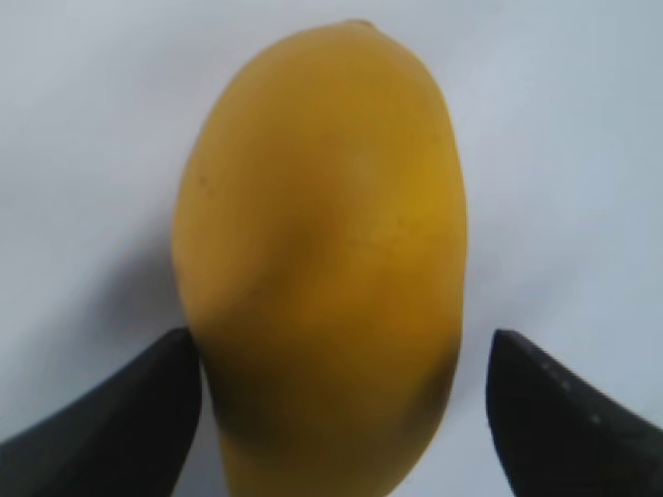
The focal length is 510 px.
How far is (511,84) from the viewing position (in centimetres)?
14.2

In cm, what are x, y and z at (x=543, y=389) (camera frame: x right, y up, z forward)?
(3.8, -2.8, 9.2)

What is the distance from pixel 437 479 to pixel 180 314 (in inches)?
4.18

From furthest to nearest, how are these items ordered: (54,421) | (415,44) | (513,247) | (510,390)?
(513,247)
(415,44)
(510,390)
(54,421)

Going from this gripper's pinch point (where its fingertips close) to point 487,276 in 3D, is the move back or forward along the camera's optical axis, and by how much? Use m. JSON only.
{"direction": "forward", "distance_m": 0.038}

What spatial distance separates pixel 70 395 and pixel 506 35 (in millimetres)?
154

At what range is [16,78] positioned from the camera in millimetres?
118

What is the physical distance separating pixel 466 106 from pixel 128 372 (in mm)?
107

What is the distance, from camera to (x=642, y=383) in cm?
18.3

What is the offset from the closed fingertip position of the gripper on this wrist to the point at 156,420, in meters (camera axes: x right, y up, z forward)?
(-0.035, 0.000, -0.024)

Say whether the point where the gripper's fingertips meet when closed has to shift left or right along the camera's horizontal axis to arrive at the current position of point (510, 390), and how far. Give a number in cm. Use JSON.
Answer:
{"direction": "right", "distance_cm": 3.4}

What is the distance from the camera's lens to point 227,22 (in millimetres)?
123

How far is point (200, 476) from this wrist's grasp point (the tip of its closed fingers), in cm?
7.0

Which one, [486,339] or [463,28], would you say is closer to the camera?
[463,28]

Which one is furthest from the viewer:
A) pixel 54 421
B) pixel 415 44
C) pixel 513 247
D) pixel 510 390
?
pixel 513 247

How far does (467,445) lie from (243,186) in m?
0.134

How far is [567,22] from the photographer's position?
0.459 ft

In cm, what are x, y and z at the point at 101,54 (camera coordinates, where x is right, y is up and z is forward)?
(-5.4, 4.1, 12.0)

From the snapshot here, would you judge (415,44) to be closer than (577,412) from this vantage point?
No

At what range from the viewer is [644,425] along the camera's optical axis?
0.260 ft

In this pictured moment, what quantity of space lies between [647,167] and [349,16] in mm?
103

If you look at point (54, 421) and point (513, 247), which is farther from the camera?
point (513, 247)

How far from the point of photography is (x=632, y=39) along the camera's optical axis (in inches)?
5.70

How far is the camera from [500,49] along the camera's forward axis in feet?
0.454

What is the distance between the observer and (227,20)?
0.123 meters

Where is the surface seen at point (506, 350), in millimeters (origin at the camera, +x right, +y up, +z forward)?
(37, -25, 107)

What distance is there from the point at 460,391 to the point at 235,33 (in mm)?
128
